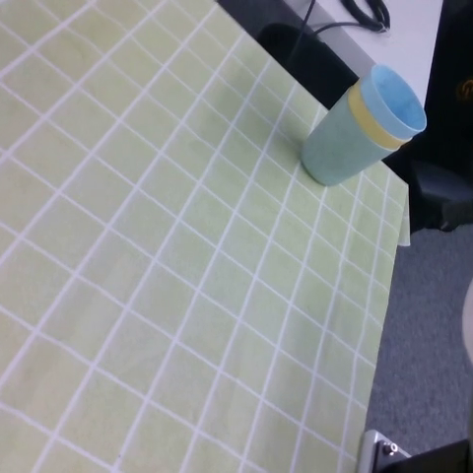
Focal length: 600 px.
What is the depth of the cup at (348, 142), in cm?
55.9
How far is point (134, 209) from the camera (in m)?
0.42
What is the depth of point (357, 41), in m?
0.85
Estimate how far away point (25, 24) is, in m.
0.44
